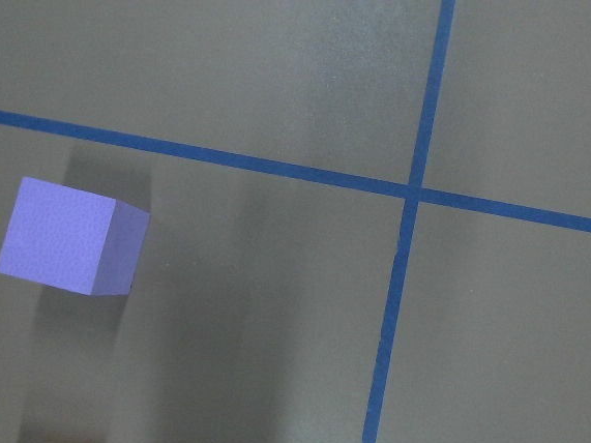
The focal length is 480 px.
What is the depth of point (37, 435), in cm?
33.8
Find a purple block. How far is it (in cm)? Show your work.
Pixel: (75, 240)
Edges: (61, 288), (85, 192)
Apparent size = √((85 - 61)² + (288 - 192)²) = 99 px
Physical size ≈ 5.9 cm
Depth = focal length · physical size / apparent size = 480 · 5.9 / 99 = 28.6 cm
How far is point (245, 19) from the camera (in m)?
0.356
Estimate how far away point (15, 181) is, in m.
0.350
